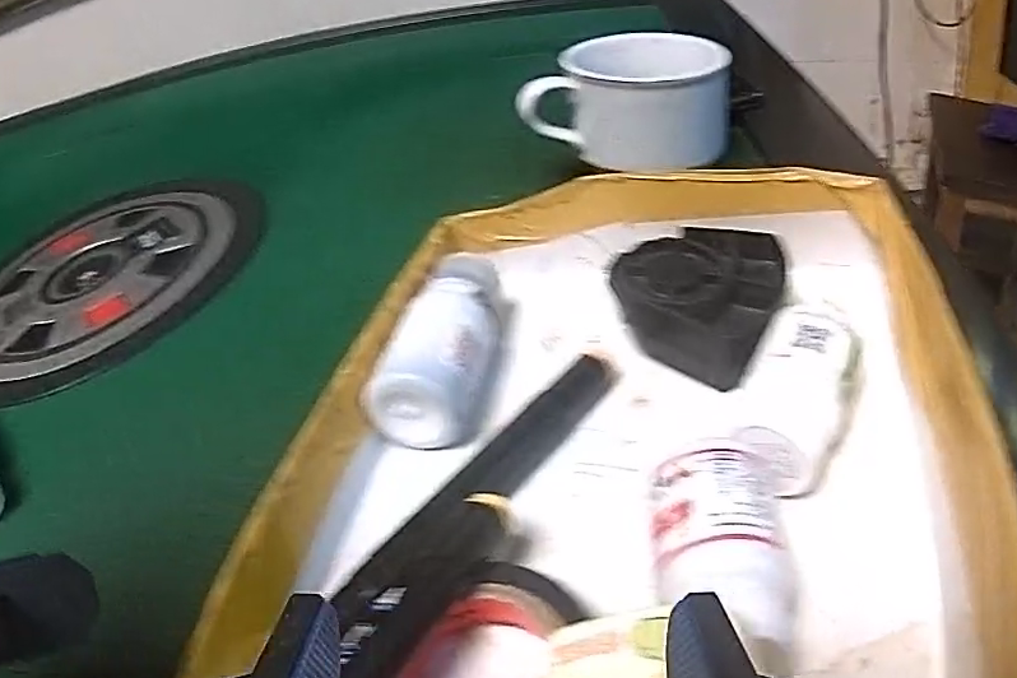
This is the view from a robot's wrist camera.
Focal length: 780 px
- Distance (the bottle @ column 427, row 390, the white mug @ column 648, row 92): 197 mm.
- true width of the bottle @ column 427, row 390: 38 mm.
- far object the white mug @ column 648, row 92 vs the bottle @ column 427, row 390: The white mug.
